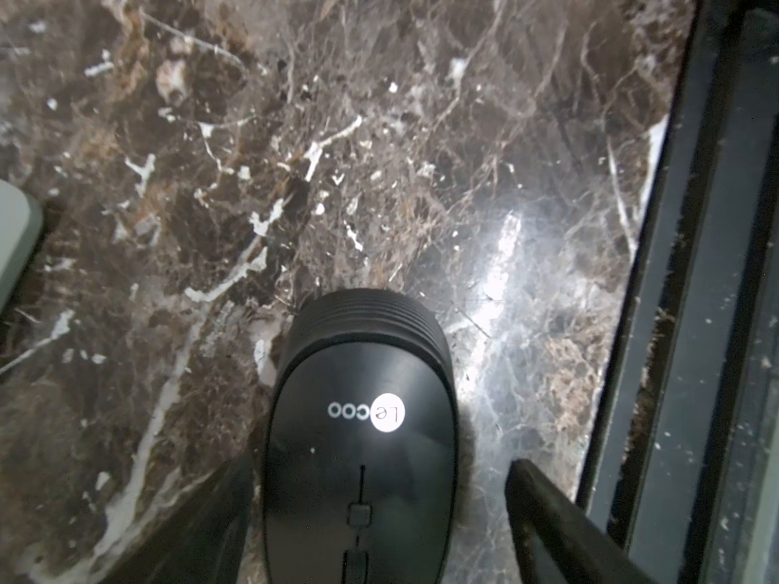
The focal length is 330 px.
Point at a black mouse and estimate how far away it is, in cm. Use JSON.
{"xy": [362, 430], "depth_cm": 9.0}
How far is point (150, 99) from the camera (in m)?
0.122
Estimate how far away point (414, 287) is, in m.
0.121
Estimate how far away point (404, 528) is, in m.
0.093
